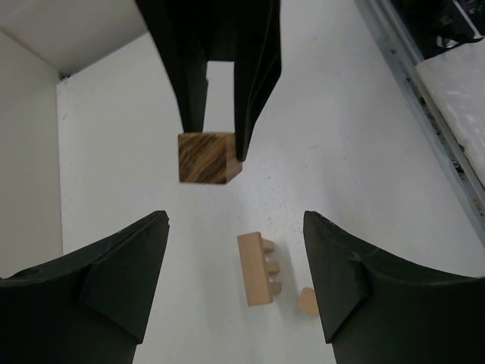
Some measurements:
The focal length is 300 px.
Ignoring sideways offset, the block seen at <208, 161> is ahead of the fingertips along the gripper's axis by 4.1 cm.
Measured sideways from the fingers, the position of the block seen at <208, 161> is 1.6 cm left.
